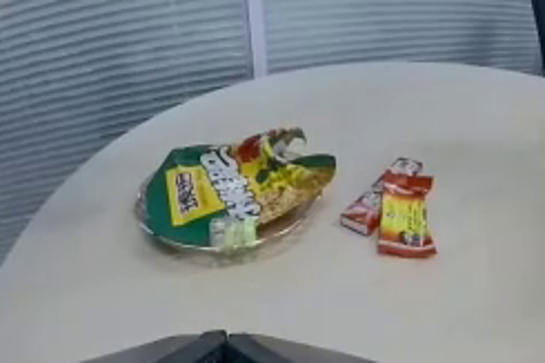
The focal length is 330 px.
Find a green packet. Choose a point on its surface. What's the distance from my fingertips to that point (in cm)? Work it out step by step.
Where the fingertips would meet: at (205, 324), depth ≈ 10.7 cm
Green packet: at (212, 194), depth ≈ 27.8 cm
Forward = object depth − fingertip depth = 27.8 − 10.7 = 17.1 cm
Right of the fingertips ≈ -0.5 cm
Down from the fingertips ≈ -3.0 cm
Straight-line distance = √(forward² + right² + down²) = √(17.1² + (-0.5)² + (-3.0)²) = 17.4 cm
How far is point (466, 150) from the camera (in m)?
0.335
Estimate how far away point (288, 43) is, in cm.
74.7
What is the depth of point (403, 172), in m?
0.289
